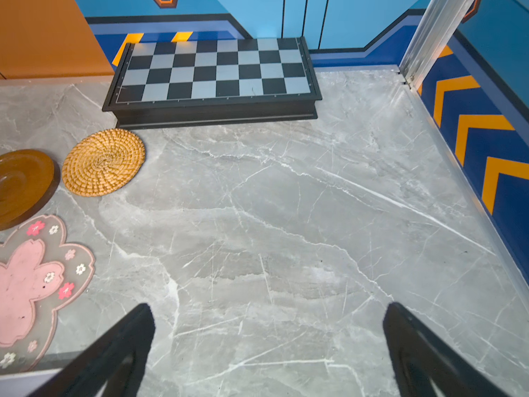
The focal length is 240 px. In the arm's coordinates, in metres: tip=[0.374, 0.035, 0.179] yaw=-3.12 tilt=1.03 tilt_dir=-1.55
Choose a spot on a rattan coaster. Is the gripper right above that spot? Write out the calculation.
Rattan coaster: at (102, 163)
Going straight down, the gripper lands at: (265, 329)
Offset right in the image ≈ -0.226 m
Offset up in the image ≈ 0.185 m
Image right, in the arm's axes = (cos(yaw), sin(yaw)) = (cos(-3.12), sin(-3.12)) = (-1.000, -0.022)
Image up, in the arm's axes = (-sin(yaw), cos(yaw)) = (0.022, -1.000)
Move = offset right × image right + offset up × image up = -0.226 × (-1.000, -0.022) + 0.185 × (0.022, -1.000) = (0.230, -0.180) m
New position = tip + move = (0.374, 0.035) + (0.230, -0.180) = (0.604, -0.145) m
Distance to move = √(0.230² + (-0.180)²) = 0.292 m
Lined up (within 0.02 m)? 0.292 ≥ 0.02, so no
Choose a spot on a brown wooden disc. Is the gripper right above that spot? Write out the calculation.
Brown wooden disc: at (13, 184)
Going straight down, the gripper lands at: (265, 329)
Offset right in the image ≈ -0.329 m
Offset up in the image ≈ 0.153 m
Image right, in the arm's axes = (cos(yaw), sin(yaw)) = (cos(-3.12), sin(-3.12)) = (-1.000, -0.022)
Image up, in the arm's axes = (-sin(yaw), cos(yaw)) = (0.022, -1.000)
Move = offset right × image right + offset up × image up = -0.329 × (-1.000, -0.022) + 0.153 × (0.022, -1.000) = (0.332, -0.146) m
New position = tip + move = (0.374, 0.035) + (0.332, -0.146) = (0.706, -0.111) m
Distance to move = √(0.332² + (-0.146)²) = 0.363 m
Lined up (within 0.02 m)? 0.363 ≥ 0.02, so no
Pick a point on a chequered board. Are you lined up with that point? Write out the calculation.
Chequered board: at (244, 67)
Going straight down, the gripper lands at: (265, 329)
Offset right in the image ≈ -0.035 m
Offset up in the image ≈ 0.341 m
Image right, in the arm's axes = (cos(yaw), sin(yaw)) = (cos(-3.12), sin(-3.12)) = (-1.000, -0.022)
Image up, in the arm's axes = (-sin(yaw), cos(yaw)) = (0.022, -1.000)
Move = offset right × image right + offset up × image up = -0.035 × (-1.000, -0.022) + 0.341 × (0.022, -1.000) = (0.043, -0.340) m
New position = tip + move = (0.374, 0.035) + (0.043, -0.340) = (0.417, -0.305) m
Distance to move = √(0.043² + (-0.340)²) = 0.343 m
Lined up (within 0.02 m)? 0.343 ≥ 0.02, so no
